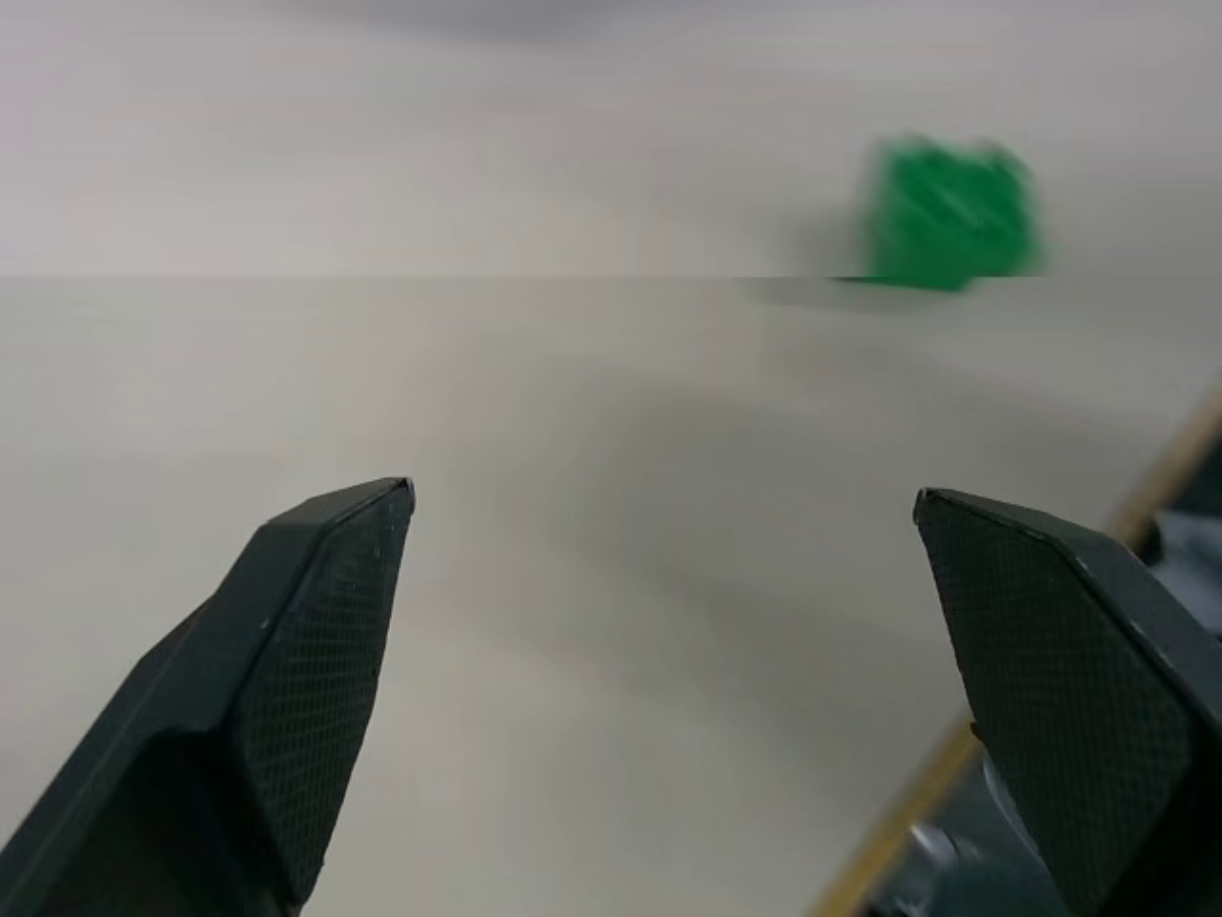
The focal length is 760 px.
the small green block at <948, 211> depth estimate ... 0.183 metres
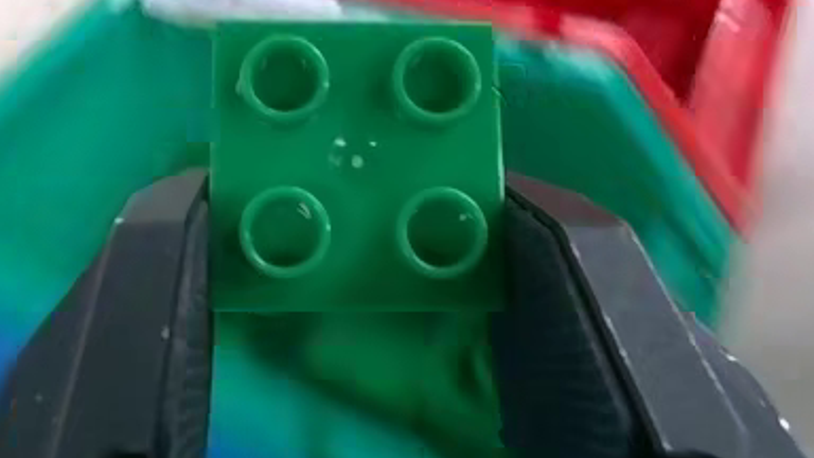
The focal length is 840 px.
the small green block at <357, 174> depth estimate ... 0.087 metres
